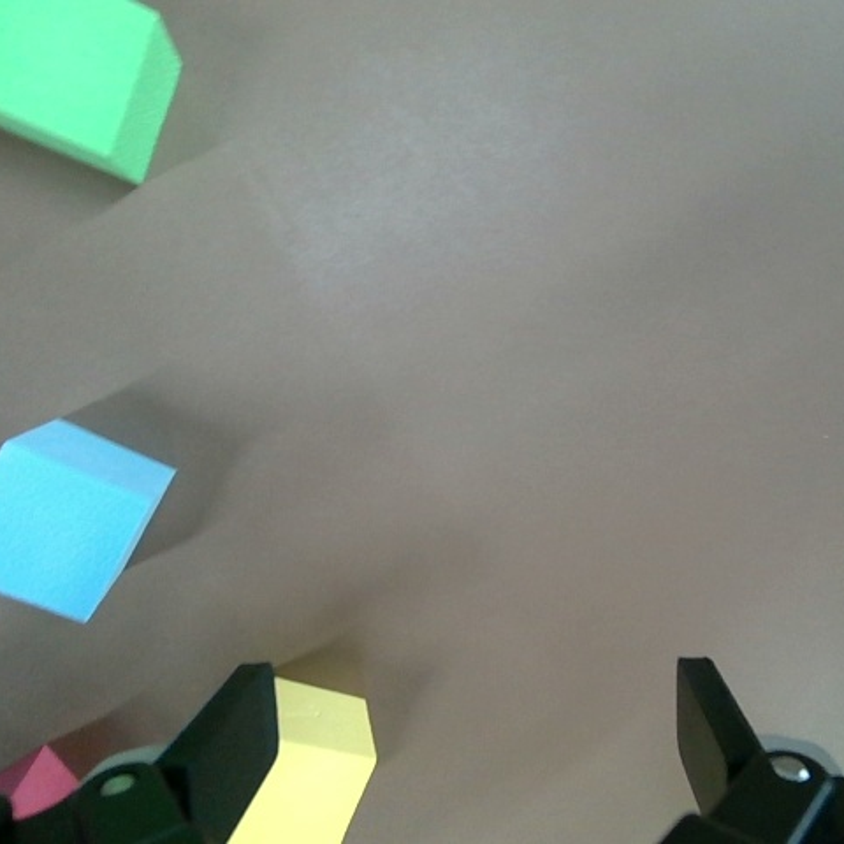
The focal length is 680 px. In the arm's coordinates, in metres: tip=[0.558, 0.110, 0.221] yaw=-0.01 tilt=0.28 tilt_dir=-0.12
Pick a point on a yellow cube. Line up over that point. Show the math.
Yellow cube: at (310, 795)
Where the gripper would land: (386, 475)
Offset right in the image ~ -0.049 m
Offset up in the image ~ -0.145 m
Image right, in the arm's axes = (cos(yaw), sin(yaw)) = (cos(-0.01), sin(-0.01)) = (1.000, -0.010)
Image up, in the arm's axes = (-sin(yaw), cos(yaw)) = (0.010, 1.000)
Move = offset right * image right + offset up * image up = -0.049 * (1.000, -0.010) + (-0.145) * (0.010, 1.000) = (-0.050, -0.145) m
Goal = tip + move = (0.558, 0.110) + (-0.050, -0.145) = (0.508, -0.035) m
Distance to move = sqrt((-0.050)**2 + (-0.145)**2) = 0.153 m
Already lined up (within 0.02 m)? 0.153 >= 0.02, so no
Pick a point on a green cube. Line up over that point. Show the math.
Green cube: at (71, 74)
Where the gripper would land: (386, 475)
Offset right in the image ~ -0.119 m
Offset up in the image ~ 0.180 m
Image right, in the arm's axes = (cos(yaw), sin(yaw)) = (cos(-0.01), sin(-0.01)) = (1.000, -0.010)
Image up, in the arm's axes = (-sin(yaw), cos(yaw)) = (0.010, 1.000)
Move = offset right * image right + offset up * image up = -0.119 * (1.000, -0.010) + 0.180 * (0.010, 1.000) = (-0.117, 0.181) m
Goal = tip + move = (0.558, 0.110) + (-0.117, 0.181) = (0.441, 0.291) m
Distance to move = sqrt((-0.117)**2 + 0.181**2) = 0.216 m
Already lined up (within 0.02 m)? 0.216 >= 0.02, so no
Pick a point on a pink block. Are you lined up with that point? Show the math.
Pink block: at (39, 781)
Where the gripper would land: (386, 475)
Offset right in the image ~ -0.175 m
Offset up in the image ~ -0.135 m
Image right, in the arm's axes = (cos(yaw), sin(yaw)) = (cos(-0.01), sin(-0.01)) = (1.000, -0.010)
Image up, in the arm's axes = (-sin(yaw), cos(yaw)) = (0.010, 1.000)
Move = offset right * image right + offset up * image up = -0.175 * (1.000, -0.010) + (-0.135) * (0.010, 1.000) = (-0.176, -0.133) m
Goal = tip + move = (0.558, 0.110) + (-0.176, -0.133) = (0.382, -0.023) m
Distance to move = sqrt((-0.176)**2 + (-0.133)**2) = 0.221 m
Lined up (within 0.02 m)? 0.221 >= 0.02, so no
